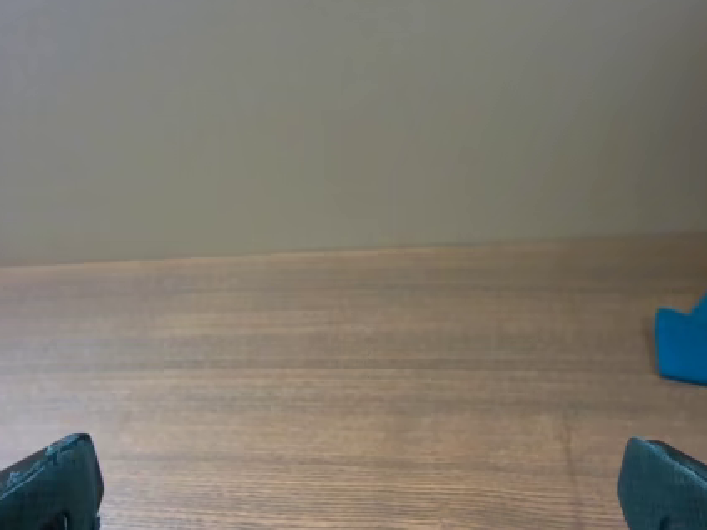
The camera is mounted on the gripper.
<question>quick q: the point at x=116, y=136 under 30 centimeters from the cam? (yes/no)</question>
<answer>No</answer>
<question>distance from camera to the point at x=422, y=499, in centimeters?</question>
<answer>31.0 centimeters</answer>
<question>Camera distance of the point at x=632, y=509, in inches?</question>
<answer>3.6 inches</answer>
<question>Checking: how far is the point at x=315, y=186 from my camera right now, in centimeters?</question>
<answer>60.9 centimeters</answer>
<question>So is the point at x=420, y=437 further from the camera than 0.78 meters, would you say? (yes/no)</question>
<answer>No</answer>
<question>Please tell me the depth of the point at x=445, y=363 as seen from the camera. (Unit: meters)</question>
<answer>0.421 meters</answer>
